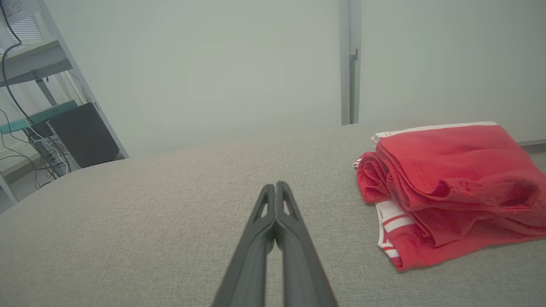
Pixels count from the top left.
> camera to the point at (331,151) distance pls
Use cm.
39.6
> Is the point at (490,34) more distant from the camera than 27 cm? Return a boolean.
true
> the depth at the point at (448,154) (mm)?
236
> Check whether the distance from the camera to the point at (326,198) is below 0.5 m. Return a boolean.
true
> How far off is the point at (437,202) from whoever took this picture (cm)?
18.3
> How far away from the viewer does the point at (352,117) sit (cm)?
82.4
